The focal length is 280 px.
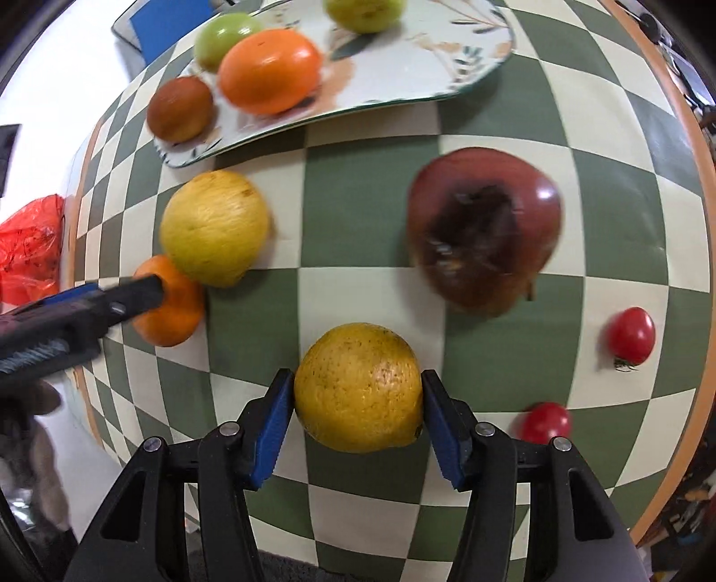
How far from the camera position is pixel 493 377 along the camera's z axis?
0.124 metres

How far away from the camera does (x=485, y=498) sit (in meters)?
0.045

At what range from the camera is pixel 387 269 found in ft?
0.446

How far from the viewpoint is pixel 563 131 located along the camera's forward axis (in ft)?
0.329

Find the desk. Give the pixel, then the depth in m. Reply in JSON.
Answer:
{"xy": [372, 228], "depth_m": 0.137}

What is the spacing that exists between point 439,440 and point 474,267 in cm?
5.6

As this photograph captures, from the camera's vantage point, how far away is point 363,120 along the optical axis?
13.3 centimetres

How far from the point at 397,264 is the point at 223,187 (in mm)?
93

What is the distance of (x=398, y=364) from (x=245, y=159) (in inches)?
6.33

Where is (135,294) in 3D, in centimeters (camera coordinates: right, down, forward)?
(-9.8, -0.4, 9.4)

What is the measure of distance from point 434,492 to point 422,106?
0.227 meters

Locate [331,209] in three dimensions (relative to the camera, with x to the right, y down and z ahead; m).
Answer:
(-0.013, -0.051, 0.142)

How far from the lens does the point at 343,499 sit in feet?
0.502

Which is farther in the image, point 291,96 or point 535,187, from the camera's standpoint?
point 291,96

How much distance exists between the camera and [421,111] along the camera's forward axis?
4.87 inches

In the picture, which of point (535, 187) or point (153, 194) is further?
point (153, 194)

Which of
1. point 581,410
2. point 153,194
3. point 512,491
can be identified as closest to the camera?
point 512,491

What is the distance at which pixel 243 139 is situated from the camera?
0.136 metres
